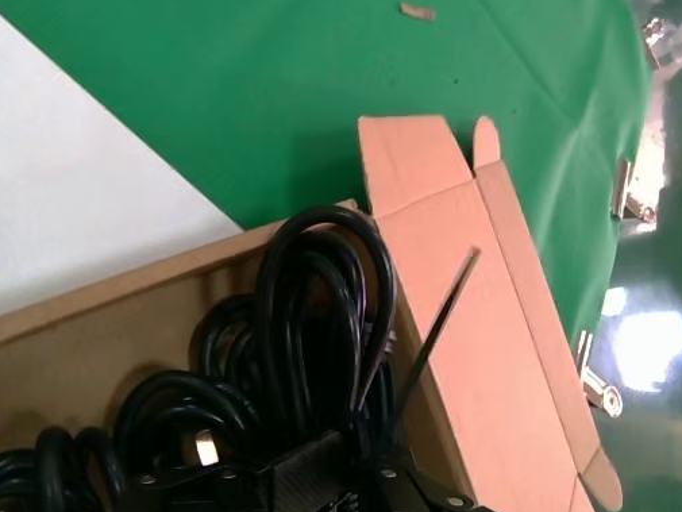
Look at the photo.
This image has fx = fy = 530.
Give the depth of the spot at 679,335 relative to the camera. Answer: around 246.1 centimeters
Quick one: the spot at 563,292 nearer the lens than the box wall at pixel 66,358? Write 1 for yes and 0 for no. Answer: 0
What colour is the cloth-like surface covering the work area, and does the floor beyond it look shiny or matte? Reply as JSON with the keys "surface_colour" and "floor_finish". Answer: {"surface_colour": "green", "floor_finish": "shiny"}
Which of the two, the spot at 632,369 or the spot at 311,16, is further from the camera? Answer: the spot at 632,369
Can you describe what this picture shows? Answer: A close-up view from above shows an open cardboard box holding coiled black cables on a green covering, with a white sheet-like area to the left, part of a black gripper at the bottom edge and a shiny floor to the right.
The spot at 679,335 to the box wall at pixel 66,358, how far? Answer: around 282.1 centimeters
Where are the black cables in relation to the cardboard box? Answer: The black cables are inside the open cardboard box.
